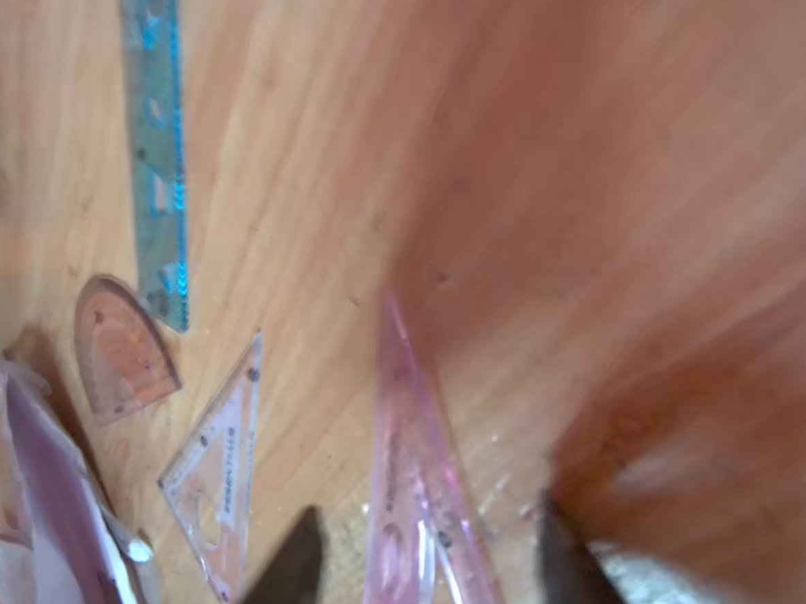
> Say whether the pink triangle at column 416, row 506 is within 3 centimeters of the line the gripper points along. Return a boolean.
True
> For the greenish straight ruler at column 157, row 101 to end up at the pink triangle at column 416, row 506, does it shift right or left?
Right
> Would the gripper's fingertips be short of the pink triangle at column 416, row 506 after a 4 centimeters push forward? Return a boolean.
False
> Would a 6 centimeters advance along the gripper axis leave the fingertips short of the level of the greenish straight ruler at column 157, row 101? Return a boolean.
True
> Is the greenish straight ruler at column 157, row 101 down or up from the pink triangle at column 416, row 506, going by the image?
Up
